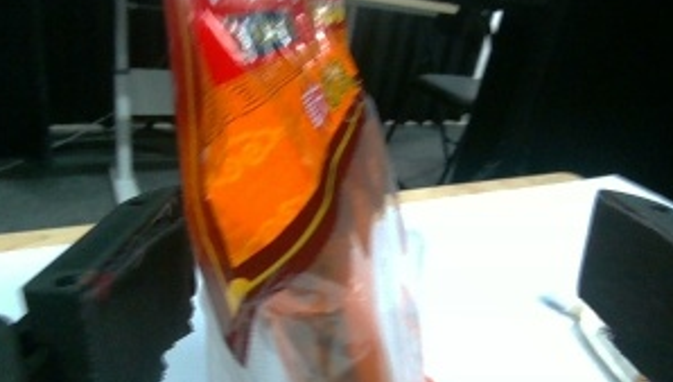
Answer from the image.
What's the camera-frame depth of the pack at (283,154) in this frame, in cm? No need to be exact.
about 7 centimeters
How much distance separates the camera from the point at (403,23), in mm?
about 2418 millimeters
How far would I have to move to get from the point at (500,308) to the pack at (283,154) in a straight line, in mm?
about 326 millimeters
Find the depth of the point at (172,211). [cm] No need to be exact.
about 9 centimeters
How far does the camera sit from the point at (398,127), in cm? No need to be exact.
about 271 centimeters
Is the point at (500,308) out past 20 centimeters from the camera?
yes
